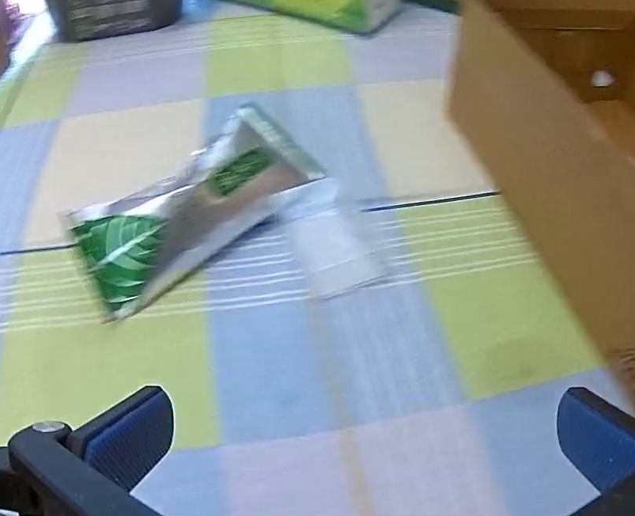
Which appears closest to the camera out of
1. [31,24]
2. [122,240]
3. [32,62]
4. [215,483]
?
[215,483]

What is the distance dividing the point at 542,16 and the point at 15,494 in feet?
1.684

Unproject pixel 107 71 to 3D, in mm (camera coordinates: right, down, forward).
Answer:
(-227, -197, 582)

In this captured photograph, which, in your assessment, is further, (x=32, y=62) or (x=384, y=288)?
(x=32, y=62)

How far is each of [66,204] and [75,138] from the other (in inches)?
3.49

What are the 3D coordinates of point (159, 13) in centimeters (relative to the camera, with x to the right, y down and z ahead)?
(-18.6, -28.0, 62.4)

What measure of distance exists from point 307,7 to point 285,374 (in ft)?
1.498

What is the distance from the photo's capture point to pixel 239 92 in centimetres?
55.0

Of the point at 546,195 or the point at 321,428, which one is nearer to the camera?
the point at 321,428

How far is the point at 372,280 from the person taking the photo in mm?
398

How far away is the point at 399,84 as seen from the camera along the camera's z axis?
1.848 ft

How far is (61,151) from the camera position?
19.41 inches

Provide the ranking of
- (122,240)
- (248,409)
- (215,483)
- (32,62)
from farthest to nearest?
(32,62), (122,240), (248,409), (215,483)

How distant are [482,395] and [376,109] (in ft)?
0.977

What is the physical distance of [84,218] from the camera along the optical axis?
380mm

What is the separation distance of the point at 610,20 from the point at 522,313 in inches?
12.16

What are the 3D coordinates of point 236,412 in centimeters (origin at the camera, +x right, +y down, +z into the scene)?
(-4.8, 8.9, 33.1)

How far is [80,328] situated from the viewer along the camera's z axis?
1.212ft

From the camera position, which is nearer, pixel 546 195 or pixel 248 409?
pixel 248 409

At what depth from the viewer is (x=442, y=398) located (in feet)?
1.103

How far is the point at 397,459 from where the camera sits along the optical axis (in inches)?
12.19

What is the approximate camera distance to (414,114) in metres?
0.529

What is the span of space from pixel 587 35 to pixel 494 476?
405 millimetres
